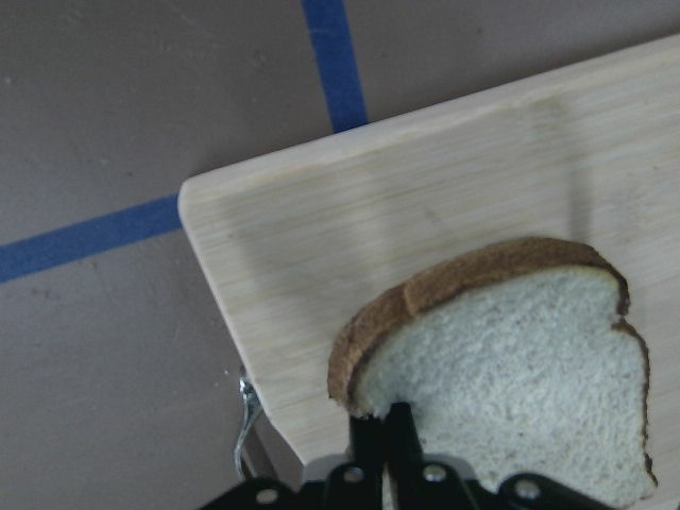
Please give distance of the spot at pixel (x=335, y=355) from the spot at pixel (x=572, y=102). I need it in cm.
Estimated: 9.5 cm.
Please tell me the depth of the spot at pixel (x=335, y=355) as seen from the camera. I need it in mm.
Close to 144 mm.
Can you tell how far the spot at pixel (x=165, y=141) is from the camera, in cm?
I'd say 12.4 cm.
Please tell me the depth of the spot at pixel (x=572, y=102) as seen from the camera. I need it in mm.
About 128 mm.
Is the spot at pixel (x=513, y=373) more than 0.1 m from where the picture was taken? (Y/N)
Y
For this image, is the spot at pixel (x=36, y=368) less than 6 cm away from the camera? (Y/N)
N
